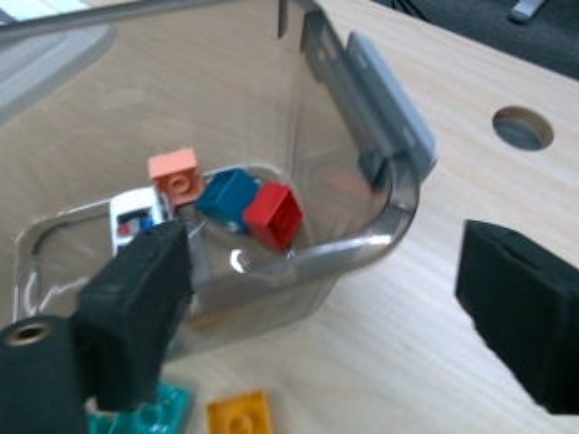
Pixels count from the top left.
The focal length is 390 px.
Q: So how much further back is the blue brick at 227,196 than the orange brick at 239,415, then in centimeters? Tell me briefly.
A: 4.9 cm farther.
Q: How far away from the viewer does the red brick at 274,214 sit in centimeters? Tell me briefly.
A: About 24.8 cm from the camera.
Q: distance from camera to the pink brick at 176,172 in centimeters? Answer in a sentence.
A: Its depth is about 26.6 cm.
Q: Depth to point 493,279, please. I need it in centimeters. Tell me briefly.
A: About 8.2 cm from the camera.
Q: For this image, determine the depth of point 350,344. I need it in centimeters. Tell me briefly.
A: About 24.1 cm.
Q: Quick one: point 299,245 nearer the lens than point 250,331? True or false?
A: False.
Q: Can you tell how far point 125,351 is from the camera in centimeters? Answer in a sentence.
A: It's 6.5 cm away.
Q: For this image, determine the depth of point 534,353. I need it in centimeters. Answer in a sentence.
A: I'd say 7.0 cm.
